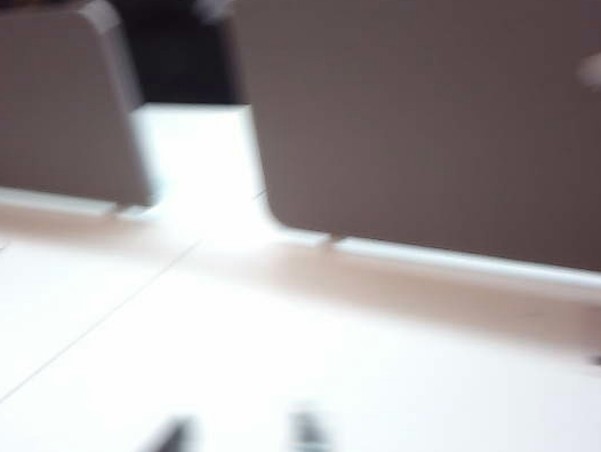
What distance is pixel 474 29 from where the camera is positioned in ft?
1.707

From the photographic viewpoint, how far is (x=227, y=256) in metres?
0.739

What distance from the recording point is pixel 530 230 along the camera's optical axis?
0.591 m

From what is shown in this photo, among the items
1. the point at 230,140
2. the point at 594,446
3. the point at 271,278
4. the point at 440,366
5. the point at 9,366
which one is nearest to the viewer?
the point at 594,446

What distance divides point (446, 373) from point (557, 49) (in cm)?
32.5

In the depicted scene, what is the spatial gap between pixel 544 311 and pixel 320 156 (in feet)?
1.027

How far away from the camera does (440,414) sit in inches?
17.95

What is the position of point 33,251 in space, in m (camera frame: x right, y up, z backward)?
(-0.415, -0.039, -0.809)

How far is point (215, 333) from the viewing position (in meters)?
0.583

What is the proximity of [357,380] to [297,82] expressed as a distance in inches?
13.74

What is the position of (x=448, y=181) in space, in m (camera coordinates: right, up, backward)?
(0.172, 0.052, -0.605)

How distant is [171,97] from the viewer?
71.19 inches

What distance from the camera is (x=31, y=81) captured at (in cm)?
80.2

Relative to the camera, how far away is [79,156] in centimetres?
84.5

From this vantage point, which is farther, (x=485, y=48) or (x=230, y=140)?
(x=230, y=140)

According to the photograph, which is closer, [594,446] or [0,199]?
[594,446]

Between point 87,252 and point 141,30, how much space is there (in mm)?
1226

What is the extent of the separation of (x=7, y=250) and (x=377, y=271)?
0.583m

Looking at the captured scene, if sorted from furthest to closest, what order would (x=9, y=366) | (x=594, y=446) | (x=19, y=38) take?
(x=19, y=38) → (x=9, y=366) → (x=594, y=446)

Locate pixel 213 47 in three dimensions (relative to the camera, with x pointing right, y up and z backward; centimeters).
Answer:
(-29.5, 60.1, -174.5)

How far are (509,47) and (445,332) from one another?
295 mm

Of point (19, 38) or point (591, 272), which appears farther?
point (19, 38)

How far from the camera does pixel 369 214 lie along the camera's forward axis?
2.202ft
